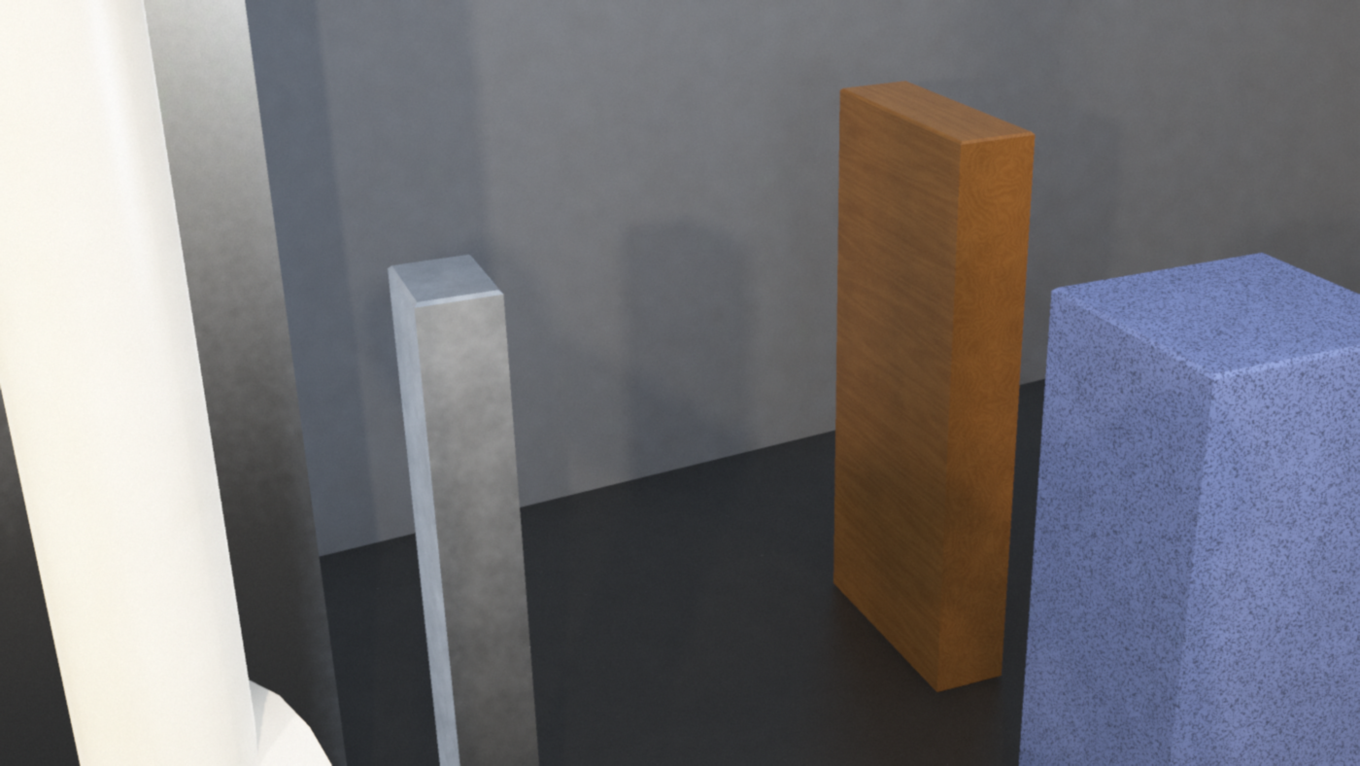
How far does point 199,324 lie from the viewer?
180.3cm

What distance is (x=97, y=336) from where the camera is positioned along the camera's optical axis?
0.538m

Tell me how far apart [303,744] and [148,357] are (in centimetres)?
19.5

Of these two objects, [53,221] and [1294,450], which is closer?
[53,221]

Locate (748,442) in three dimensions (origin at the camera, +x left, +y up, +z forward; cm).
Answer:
(-15.1, -13.2, 350.1)

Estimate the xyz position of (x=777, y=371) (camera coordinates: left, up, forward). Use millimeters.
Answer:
(-214, 24, 3470)

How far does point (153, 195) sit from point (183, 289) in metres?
0.039

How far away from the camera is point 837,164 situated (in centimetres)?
335.4

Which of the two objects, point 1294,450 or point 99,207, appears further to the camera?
point 1294,450

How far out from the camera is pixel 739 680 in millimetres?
2690

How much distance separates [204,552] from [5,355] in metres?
0.102

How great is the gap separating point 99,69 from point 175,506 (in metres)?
0.159

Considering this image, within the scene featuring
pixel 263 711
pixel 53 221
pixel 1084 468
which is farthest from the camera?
pixel 1084 468

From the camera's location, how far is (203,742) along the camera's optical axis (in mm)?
612

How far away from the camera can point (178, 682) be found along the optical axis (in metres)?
0.597

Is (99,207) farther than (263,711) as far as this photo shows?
No

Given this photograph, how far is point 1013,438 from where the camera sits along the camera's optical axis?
98.47 inches

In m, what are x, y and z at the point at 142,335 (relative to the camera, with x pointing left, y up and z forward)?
(0.185, 0.016, 0.547)

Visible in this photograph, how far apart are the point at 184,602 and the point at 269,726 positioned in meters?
0.094

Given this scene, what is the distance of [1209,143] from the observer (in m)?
3.810

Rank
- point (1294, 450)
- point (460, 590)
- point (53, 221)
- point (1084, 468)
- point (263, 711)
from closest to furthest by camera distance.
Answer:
1. point (53, 221)
2. point (263, 711)
3. point (1294, 450)
4. point (1084, 468)
5. point (460, 590)

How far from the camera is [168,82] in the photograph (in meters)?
1.696

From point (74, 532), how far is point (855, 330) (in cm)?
220.1
